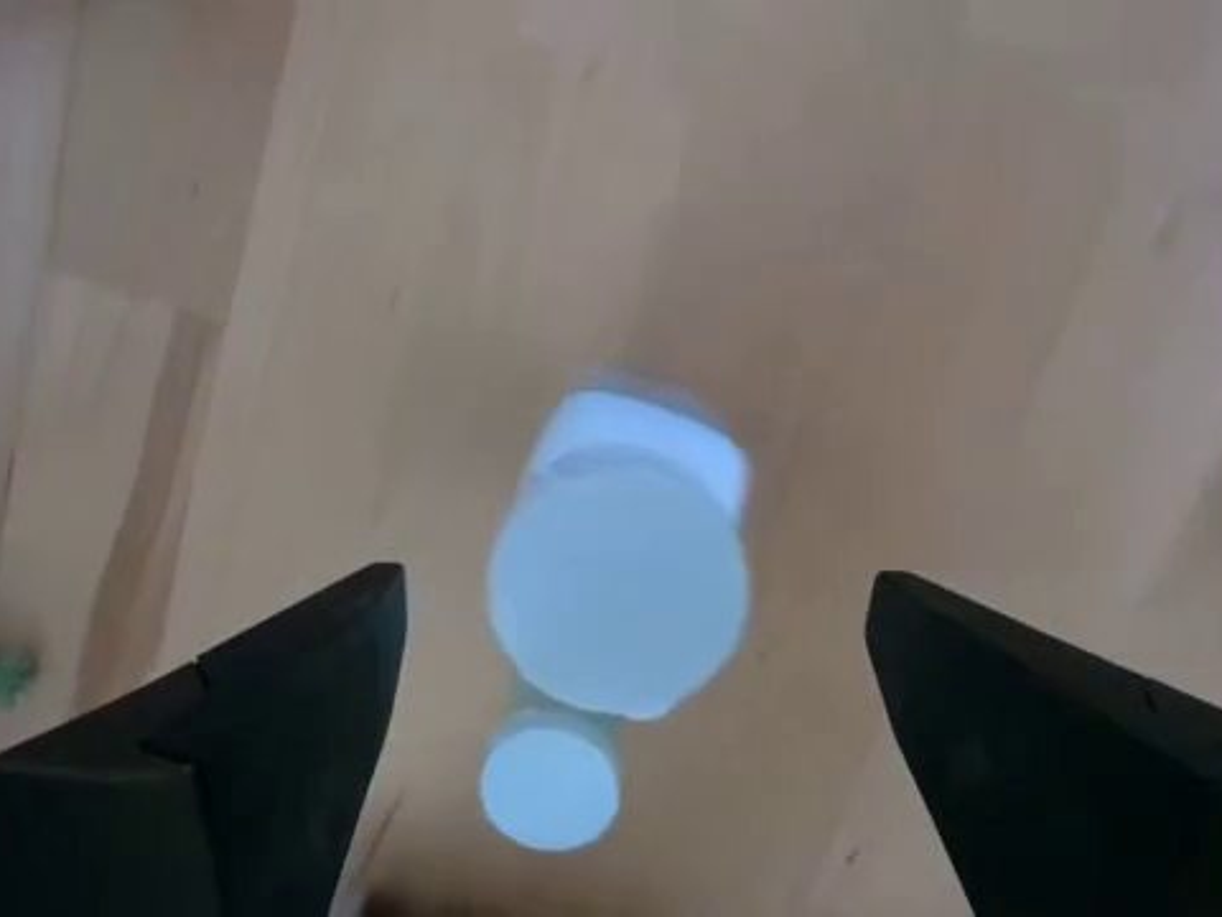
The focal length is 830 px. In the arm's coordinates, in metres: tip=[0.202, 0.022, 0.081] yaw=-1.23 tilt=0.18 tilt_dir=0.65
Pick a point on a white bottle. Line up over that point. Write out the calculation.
White bottle: at (617, 559)
Where the gripper would land: (639, 587)
Gap right in the picture ≈ -0.004 m
Gap up in the picture ≈ 0.004 m
Picture right, in the arm's axes = (cos(yaw), sin(yaw)) = (cos(-1.23), sin(-1.23)) = (0.334, -0.942)
Picture up, in the arm's axes = (-sin(yaw), cos(yaw)) = (0.942, 0.334)
Move = gap right × picture right + gap up × picture up = -0.004 × (0.334, -0.942) + 0.004 × (0.942, 0.334) = (0.002, 0.005) m
Goal = tip + move = (0.202, 0.022) + (0.002, 0.005) = (0.204, 0.027) m
Length of the move = √(0.002² + 0.005²) = 0.005 m
Lined up before the move (within 0.02 m)? 0.005 < 0.02, so yes
